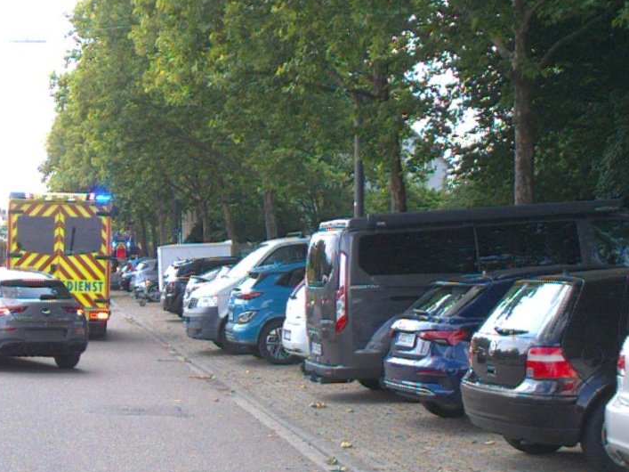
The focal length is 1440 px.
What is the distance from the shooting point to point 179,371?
21574 mm

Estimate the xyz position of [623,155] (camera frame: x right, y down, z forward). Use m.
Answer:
(5.77, -1.44, 28.12)

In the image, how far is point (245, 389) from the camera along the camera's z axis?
18639 millimetres

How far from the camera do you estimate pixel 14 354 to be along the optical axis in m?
20.6

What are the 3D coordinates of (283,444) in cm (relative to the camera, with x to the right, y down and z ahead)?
(-28, 179, 1297)

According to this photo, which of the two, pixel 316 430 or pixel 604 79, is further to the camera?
pixel 604 79

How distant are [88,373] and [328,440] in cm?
841

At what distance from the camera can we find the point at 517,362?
35.4 ft

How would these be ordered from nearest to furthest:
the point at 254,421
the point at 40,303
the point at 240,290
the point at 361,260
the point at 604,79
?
the point at 254,421 < the point at 361,260 < the point at 40,303 < the point at 240,290 < the point at 604,79

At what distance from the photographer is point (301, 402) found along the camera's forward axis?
1659 centimetres

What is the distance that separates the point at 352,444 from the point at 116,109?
46.1m

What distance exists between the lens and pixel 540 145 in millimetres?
36893

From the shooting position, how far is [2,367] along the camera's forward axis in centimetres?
2124

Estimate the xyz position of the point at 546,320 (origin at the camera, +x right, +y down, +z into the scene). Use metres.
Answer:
(1.86, 0.65, 11.93)

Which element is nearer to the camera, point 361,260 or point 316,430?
point 316,430

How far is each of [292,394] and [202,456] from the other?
5.80 metres

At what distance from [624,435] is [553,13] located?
66.8ft

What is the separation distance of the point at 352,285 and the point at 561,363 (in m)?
6.06

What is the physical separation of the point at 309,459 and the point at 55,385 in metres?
7.15

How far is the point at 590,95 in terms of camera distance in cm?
3856

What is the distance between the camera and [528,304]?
11.8 metres

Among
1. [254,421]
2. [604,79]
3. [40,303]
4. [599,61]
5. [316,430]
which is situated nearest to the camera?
[316,430]
